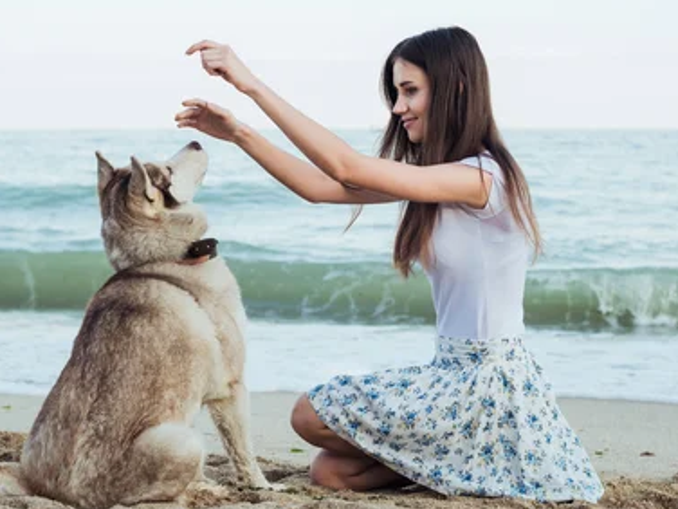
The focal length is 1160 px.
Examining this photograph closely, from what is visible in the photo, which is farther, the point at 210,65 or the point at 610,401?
the point at 610,401

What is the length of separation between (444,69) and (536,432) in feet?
4.68

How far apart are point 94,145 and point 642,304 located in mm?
20020

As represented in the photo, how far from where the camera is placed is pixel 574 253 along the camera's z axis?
1541cm

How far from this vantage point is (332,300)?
1306 centimetres

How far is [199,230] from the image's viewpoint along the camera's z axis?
15.0 feet

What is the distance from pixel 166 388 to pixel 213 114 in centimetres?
98

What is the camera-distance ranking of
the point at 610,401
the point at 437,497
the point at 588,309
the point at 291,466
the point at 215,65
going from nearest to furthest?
the point at 215,65
the point at 437,497
the point at 291,466
the point at 610,401
the point at 588,309

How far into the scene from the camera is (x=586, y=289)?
42.3 ft

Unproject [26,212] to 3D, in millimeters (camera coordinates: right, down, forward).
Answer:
(-5221, -708, 19523)

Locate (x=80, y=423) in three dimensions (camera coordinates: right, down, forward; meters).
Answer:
(-0.89, 0.58, 4.02)

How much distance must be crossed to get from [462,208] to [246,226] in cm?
1365

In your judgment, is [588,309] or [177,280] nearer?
[177,280]

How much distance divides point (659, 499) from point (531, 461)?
0.57m

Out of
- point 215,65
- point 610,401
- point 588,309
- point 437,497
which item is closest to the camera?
point 215,65

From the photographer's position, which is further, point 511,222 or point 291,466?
point 291,466

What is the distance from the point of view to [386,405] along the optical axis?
4516 millimetres

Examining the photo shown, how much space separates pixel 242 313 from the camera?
4.65 metres

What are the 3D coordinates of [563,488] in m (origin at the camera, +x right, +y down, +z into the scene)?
(0.84, 0.87, 4.32)

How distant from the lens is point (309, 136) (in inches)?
151

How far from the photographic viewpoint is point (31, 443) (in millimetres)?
4230

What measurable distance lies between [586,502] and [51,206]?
16.8m

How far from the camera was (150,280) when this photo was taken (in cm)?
434
